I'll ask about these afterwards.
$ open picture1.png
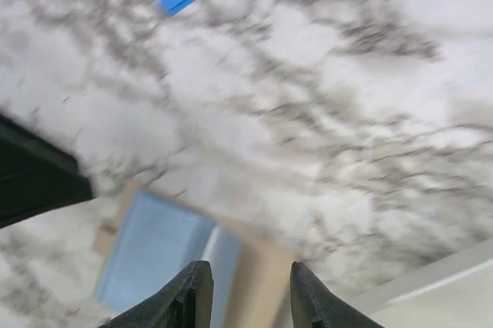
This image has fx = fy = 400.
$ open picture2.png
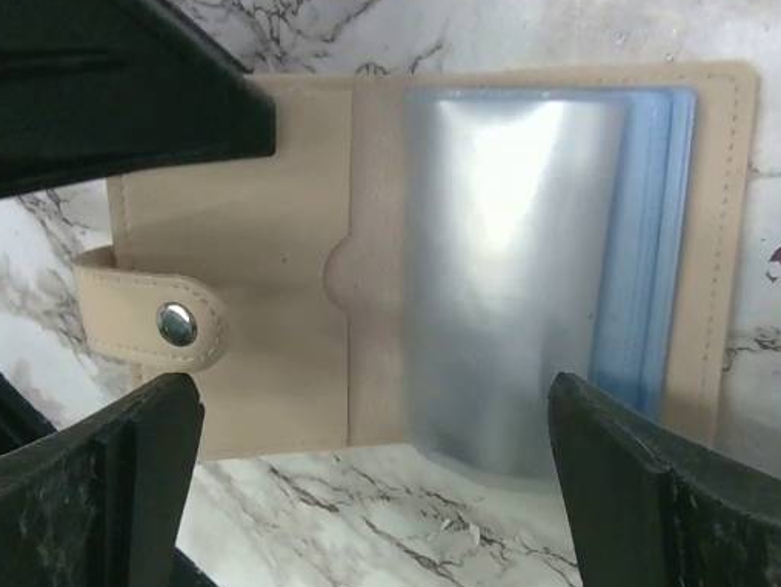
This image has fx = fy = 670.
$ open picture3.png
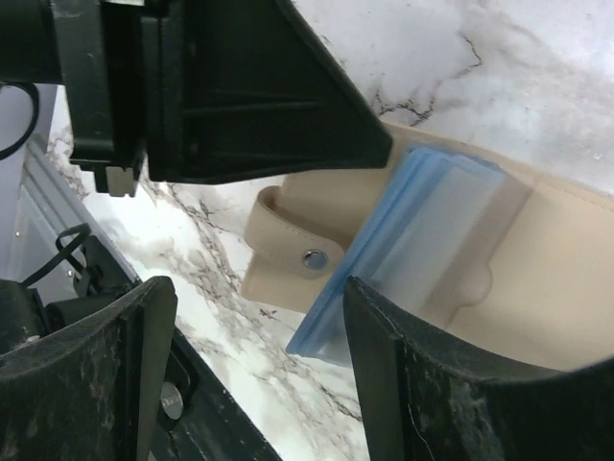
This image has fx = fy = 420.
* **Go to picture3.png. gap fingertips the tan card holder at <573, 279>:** 0.117 meters
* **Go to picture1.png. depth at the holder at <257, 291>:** 0.273 meters
